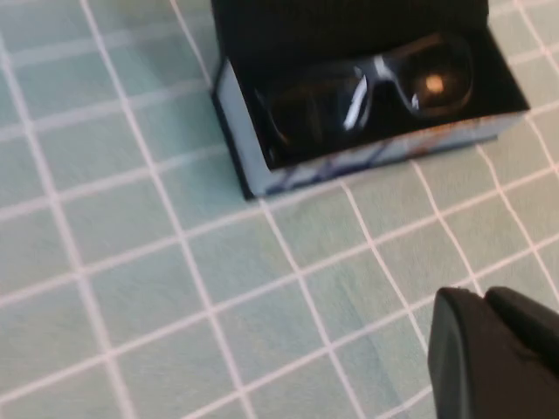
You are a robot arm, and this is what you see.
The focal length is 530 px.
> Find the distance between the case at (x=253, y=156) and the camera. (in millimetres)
263 mm
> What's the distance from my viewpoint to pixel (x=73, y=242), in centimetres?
25.0 cm
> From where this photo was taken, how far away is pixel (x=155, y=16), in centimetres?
30.5 cm
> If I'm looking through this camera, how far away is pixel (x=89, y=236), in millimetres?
253 mm
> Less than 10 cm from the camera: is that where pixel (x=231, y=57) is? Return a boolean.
false
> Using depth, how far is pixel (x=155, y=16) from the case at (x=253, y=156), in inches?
4.4 in
